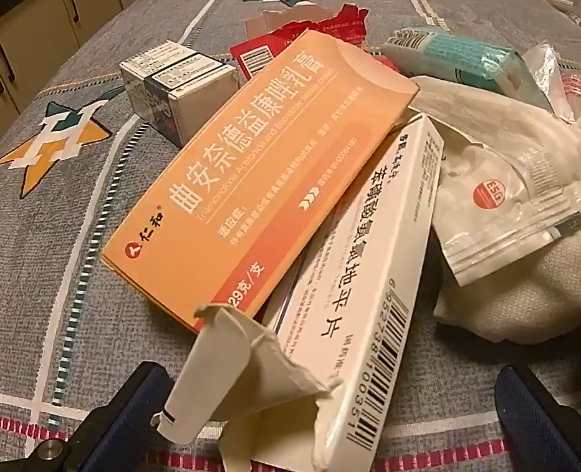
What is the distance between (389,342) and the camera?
2.81 inches

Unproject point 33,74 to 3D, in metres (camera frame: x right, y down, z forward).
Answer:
(-0.766, -0.475, 0.867)

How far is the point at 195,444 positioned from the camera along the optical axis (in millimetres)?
100

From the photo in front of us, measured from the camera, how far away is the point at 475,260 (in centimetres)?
8.3

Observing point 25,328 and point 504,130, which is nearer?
point 504,130

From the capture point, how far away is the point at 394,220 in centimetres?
8.7

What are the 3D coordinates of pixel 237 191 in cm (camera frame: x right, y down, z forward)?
(-1.5, -1.3, 10.6)

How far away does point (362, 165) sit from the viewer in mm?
110

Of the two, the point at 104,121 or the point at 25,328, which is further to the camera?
the point at 104,121

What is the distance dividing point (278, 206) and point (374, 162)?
33mm

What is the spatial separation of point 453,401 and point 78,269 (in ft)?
0.489

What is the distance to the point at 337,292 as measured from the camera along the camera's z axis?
3.31 inches

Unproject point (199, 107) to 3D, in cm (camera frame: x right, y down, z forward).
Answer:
(-4.3, -5.9, 16.6)

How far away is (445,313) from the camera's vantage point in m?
0.103

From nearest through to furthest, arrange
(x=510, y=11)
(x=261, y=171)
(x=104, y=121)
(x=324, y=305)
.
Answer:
(x=324, y=305) < (x=261, y=171) < (x=104, y=121) < (x=510, y=11)

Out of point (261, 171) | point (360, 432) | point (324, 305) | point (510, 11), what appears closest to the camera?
point (360, 432)

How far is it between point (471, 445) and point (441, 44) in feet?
0.480

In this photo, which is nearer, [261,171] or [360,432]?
[360,432]

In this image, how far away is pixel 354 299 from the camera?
0.078m

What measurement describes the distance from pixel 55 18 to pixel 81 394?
128.9 cm

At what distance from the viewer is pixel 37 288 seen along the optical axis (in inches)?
5.48

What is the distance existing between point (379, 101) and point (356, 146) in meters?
0.019

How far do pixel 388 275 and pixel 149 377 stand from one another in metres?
0.070
